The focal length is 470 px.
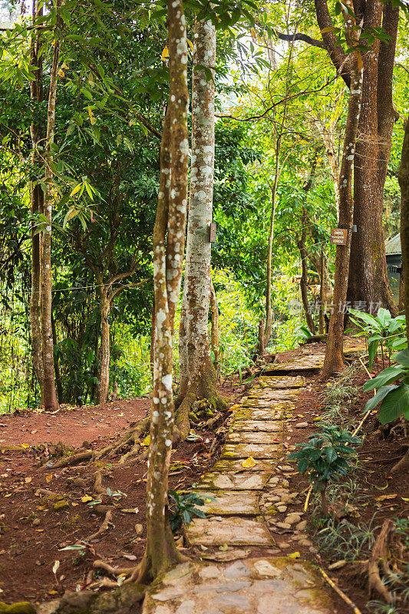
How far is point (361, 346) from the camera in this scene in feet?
20.1

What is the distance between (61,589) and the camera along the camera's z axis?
2.13m

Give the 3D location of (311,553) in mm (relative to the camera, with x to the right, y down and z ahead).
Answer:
(508, 1175, 2246)

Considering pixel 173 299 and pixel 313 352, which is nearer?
pixel 173 299

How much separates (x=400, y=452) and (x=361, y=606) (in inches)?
53.4

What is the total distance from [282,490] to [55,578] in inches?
53.7

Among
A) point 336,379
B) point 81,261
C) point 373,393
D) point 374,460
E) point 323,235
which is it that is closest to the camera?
point 374,460

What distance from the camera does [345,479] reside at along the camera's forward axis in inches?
112

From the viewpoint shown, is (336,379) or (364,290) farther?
(364,290)

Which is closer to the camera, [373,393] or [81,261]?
[373,393]

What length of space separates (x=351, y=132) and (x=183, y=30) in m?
2.96

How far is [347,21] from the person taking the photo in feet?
14.4

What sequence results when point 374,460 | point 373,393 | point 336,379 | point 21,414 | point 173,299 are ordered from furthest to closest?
point 21,414
point 336,379
point 373,393
point 374,460
point 173,299

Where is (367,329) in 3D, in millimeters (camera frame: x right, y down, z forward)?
(1434, 199, 4137)

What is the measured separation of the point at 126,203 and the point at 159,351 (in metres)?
5.99

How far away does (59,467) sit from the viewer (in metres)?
4.02

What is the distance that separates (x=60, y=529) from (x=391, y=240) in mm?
13835

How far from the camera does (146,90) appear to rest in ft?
9.39

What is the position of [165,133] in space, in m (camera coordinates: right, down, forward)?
(-0.19, -0.82, 2.23)

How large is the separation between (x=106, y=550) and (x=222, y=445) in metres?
1.45

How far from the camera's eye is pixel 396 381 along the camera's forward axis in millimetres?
3055

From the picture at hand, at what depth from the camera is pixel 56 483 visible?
3.60 m

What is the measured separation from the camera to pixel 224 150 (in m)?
7.74
